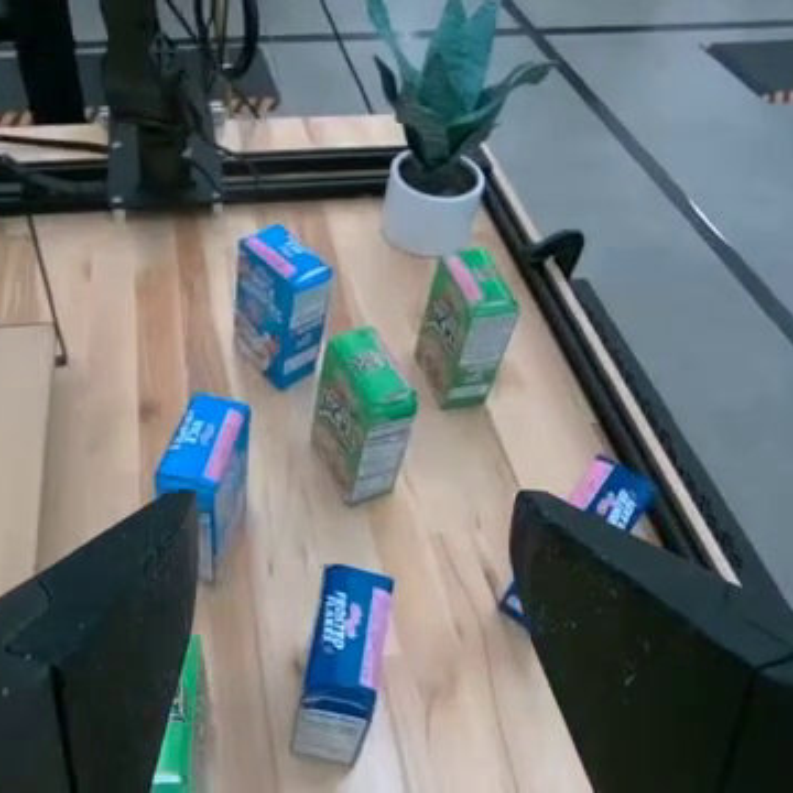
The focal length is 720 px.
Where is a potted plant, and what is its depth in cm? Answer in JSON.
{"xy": [448, 109], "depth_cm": 70.0}
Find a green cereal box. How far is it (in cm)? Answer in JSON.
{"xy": [364, 410], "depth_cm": 49.3}
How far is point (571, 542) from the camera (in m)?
0.086
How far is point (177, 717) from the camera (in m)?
0.344
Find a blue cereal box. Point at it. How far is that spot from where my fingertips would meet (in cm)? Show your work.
Where the fingertips would meet: pixel (362, 523), depth ≈ 10.9 cm
Blue cereal box: pixel (287, 276), depth ≈ 56.1 cm
Forward = object depth - fingertip depth = 56.1 - 10.9 = 45.2 cm
Right of the fingertips ≈ -1.5 cm
Down from the fingertips ≈ -11.7 cm
Total distance = √(forward² + right² + down²) = √(45.2² + (-1.5)² + (-11.7)²) = 46.7 cm
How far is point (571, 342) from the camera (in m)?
0.694
